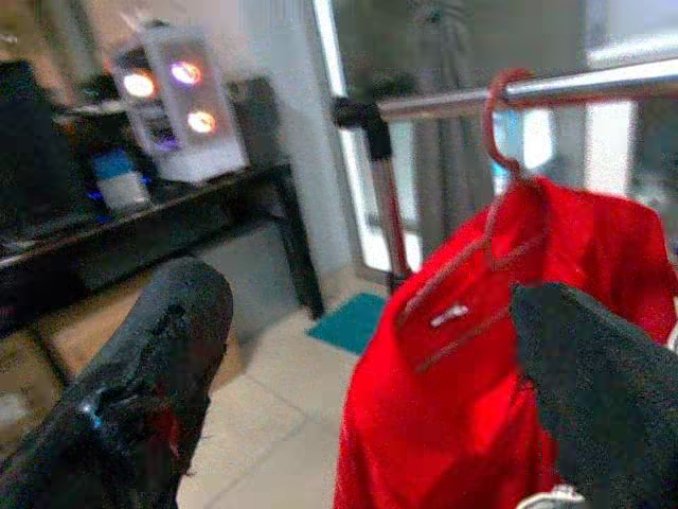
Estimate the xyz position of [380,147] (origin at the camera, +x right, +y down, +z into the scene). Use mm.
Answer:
(43, -100, 427)

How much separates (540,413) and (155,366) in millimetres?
79

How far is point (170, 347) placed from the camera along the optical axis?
69 mm

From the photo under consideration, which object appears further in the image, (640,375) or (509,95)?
(509,95)

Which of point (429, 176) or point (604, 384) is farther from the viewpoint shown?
point (429, 176)

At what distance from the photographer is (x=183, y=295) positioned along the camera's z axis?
0.258 feet

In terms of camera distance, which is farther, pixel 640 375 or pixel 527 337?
pixel 527 337

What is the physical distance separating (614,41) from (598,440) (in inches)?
42.21

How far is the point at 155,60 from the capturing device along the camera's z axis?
118.8 cm

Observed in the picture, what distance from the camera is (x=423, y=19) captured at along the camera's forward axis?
1147mm

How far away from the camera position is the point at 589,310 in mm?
79

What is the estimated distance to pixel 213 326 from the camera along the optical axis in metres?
0.085

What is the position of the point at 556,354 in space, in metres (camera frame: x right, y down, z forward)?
(0.043, 0.021, 0.084)

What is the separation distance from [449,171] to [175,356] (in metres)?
1.132

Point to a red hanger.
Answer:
(488,126)

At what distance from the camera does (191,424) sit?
0.244 ft

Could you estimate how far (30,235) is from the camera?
103.1 cm
